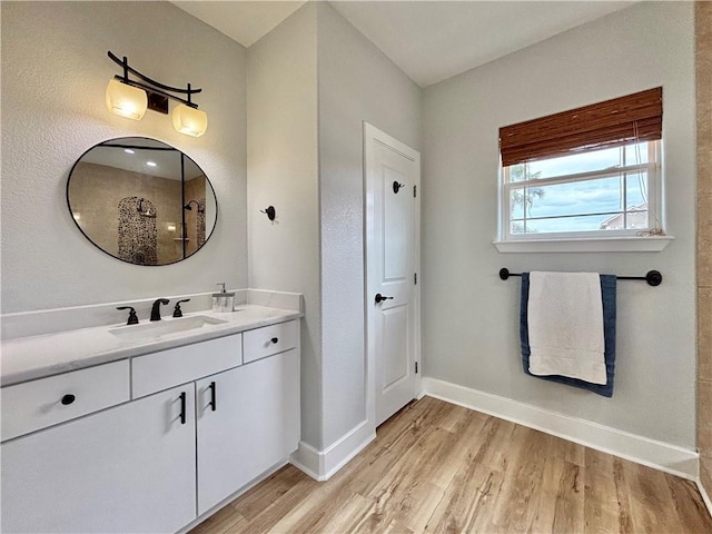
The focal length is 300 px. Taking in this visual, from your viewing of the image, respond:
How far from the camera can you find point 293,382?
5.54 ft

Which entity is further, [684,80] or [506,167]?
[506,167]

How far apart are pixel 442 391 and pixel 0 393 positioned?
2.51 metres

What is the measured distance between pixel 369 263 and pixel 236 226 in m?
0.93

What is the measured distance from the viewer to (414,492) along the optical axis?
5.08ft

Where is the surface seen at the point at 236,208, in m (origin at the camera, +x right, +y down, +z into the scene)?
(-0.80, -0.39, 2.01)

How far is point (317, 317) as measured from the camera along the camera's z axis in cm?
167

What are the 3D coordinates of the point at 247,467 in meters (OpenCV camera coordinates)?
(-0.53, 0.99, 1.47)

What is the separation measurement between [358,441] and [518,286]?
60.1 inches

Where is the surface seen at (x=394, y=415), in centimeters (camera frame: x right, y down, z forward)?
(30, 114, 230)

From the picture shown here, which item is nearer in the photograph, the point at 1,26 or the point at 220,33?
the point at 1,26

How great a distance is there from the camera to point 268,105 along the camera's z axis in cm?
191

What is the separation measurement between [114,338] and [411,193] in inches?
81.9

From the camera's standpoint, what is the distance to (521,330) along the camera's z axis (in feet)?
6.81

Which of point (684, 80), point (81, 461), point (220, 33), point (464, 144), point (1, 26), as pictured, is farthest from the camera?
point (464, 144)

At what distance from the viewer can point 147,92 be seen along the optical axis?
5.21 feet

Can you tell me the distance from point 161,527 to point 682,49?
3.36 m

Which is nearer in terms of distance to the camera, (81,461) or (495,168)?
(81,461)

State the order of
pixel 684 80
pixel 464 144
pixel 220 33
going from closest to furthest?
pixel 684 80 → pixel 220 33 → pixel 464 144

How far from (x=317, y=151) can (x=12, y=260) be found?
1417mm

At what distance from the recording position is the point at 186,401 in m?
1.25

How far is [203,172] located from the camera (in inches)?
72.4

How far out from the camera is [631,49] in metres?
1.73
